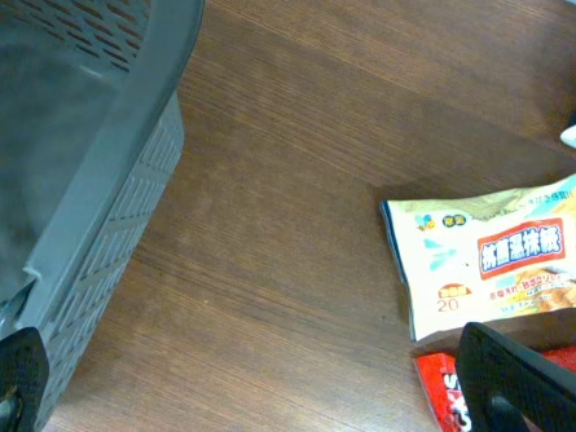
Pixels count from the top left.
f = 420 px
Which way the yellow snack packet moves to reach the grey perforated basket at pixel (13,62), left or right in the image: left.
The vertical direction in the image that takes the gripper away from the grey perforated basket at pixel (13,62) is down.
